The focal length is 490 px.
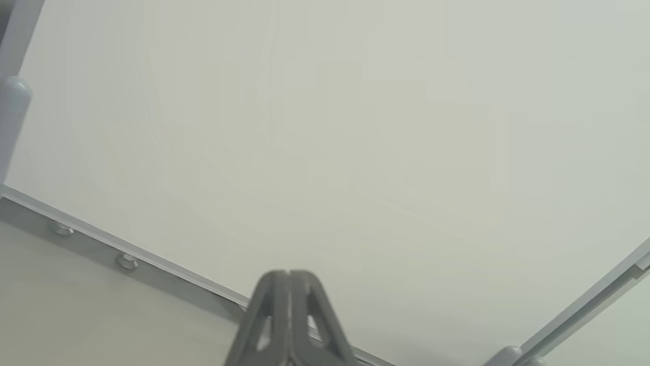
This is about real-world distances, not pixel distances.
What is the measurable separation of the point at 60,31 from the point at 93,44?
41 millimetres

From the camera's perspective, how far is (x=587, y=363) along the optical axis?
0.992 metres

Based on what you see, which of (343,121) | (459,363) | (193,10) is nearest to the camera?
(193,10)

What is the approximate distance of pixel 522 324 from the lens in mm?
922

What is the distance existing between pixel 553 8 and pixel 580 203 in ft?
1.035

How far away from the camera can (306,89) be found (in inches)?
26.70

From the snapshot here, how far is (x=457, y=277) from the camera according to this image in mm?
853

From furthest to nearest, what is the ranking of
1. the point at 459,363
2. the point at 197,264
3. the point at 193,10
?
the point at 459,363 → the point at 197,264 → the point at 193,10

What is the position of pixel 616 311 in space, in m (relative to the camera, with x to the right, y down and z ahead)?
(0.558, 0.245, 0.927)

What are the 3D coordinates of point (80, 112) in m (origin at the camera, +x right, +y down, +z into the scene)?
(-0.332, -0.096, 0.662)

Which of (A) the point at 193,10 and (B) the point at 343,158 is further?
(B) the point at 343,158

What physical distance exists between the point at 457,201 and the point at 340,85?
266mm

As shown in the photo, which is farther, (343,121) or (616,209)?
(616,209)

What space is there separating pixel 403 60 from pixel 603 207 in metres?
0.427

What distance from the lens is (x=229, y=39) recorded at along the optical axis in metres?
0.640

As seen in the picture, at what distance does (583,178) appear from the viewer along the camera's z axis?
2.578ft

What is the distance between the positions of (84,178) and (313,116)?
0.346 metres

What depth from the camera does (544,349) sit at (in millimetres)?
959

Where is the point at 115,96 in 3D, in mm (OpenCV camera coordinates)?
(-280, -115, 656)

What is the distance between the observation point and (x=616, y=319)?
937 millimetres

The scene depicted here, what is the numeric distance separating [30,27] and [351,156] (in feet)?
1.478

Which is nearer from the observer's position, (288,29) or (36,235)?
(288,29)

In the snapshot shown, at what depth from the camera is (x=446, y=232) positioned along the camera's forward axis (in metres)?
0.807
